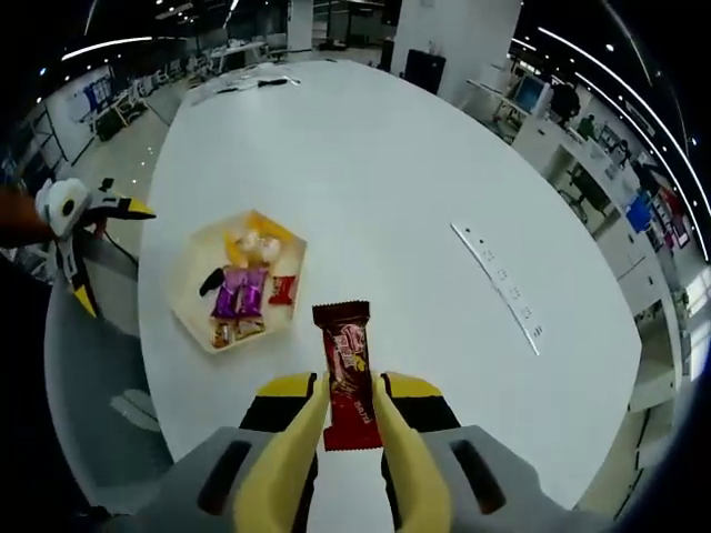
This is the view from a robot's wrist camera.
What's the spatial distance between point (482,363) and point (371,459), in metres? Number only. Answer: 0.201
Looking at this photo, would you say point (397,245) is nearer to the camera than point (482,363)? Yes or no? Answer: No
Which sits closer to the camera, point (484,94) or point (442,161), in this frame? Answer: point (442,161)
